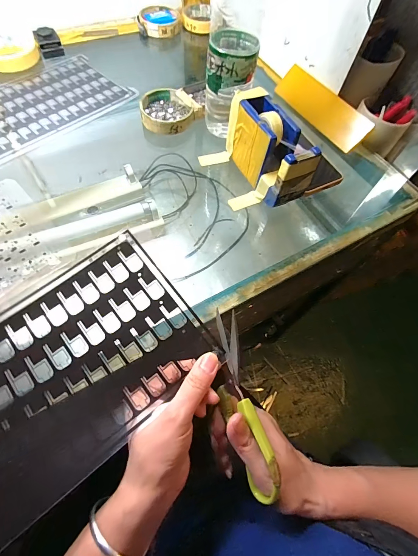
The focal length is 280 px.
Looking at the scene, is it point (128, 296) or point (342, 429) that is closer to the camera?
point (128, 296)

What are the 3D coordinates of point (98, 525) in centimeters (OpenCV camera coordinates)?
(-8.2, 18.6, 20.8)

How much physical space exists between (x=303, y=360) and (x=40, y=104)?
106.6cm

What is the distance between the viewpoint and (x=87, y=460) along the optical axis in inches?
8.17

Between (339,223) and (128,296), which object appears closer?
(128,296)

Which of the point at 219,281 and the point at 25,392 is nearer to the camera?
the point at 25,392

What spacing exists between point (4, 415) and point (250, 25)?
2.299 feet

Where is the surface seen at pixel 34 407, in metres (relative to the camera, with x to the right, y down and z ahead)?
(-0.141, 0.105, 0.225)

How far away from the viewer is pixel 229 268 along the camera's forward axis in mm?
525

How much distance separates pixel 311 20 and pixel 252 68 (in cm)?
18.7

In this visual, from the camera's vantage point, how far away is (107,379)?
241 millimetres

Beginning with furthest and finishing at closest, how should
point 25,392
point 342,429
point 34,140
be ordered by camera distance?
1. point 342,429
2. point 34,140
3. point 25,392

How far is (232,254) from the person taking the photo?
1.774 feet

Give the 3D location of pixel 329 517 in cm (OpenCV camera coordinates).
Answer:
(10.2, 20.3, 23.5)

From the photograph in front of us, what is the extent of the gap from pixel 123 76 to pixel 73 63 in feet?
0.422

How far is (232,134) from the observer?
15.08 inches

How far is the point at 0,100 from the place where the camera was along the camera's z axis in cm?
44.0

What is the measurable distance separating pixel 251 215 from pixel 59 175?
0.411 meters

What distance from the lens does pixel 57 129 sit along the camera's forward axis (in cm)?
41.9

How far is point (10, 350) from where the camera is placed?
239 millimetres

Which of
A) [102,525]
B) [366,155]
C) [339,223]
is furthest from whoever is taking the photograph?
[339,223]

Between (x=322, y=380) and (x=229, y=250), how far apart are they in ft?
2.541

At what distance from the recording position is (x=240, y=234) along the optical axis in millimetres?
561
